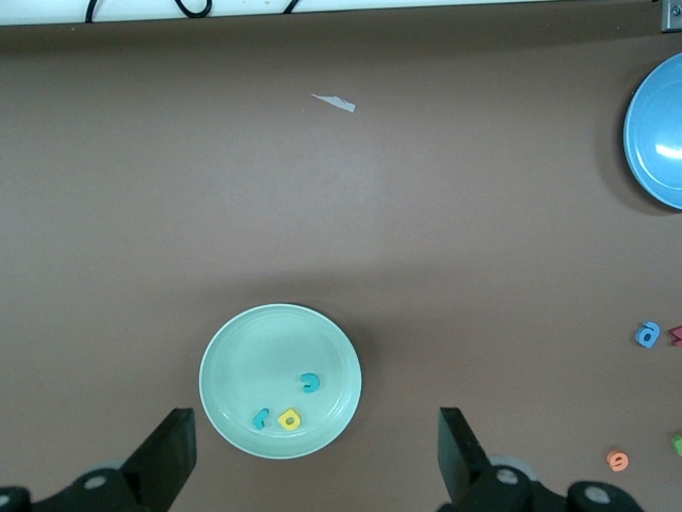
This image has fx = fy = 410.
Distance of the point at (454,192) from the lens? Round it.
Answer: 52 cm.
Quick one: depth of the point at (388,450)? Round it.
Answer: 55 cm.
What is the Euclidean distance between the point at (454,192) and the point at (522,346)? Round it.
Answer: 22 cm.
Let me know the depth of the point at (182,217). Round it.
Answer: 51 cm.
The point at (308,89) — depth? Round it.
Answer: 50 cm.
